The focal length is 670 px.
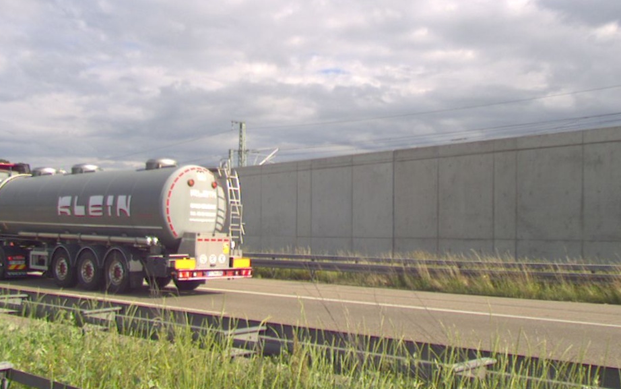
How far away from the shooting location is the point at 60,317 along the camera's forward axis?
6517 millimetres

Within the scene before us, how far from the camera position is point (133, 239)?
1623cm

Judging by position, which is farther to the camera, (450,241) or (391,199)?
(391,199)

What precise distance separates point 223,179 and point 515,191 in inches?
564

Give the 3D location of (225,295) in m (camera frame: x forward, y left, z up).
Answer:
(17.28, 2.23, -2.54)

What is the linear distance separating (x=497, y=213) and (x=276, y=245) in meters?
13.5

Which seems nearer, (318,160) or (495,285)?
(495,285)

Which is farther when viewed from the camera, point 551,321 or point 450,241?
point 450,241

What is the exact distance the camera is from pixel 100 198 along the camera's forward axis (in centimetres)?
1750

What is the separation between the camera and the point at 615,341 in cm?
985

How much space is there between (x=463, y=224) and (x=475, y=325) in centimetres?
1536

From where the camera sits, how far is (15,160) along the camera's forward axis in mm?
22277

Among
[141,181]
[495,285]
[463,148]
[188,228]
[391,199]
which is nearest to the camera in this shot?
[188,228]

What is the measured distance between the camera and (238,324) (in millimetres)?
11178

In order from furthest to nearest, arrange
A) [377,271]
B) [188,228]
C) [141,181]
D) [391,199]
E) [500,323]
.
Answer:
[391,199] > [377,271] > [141,181] > [188,228] > [500,323]

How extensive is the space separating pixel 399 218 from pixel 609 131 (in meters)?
8.82

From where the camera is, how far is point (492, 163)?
85.3 ft

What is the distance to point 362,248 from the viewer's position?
2963cm

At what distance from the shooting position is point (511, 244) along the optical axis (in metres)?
25.4

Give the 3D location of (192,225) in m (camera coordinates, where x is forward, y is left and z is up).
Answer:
(15.26, 2.71, -0.70)

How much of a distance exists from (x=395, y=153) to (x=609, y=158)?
28.2 ft

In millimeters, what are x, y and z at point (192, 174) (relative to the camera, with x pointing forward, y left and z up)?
(15479, 2721, 447)

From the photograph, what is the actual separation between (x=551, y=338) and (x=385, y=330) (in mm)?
2482
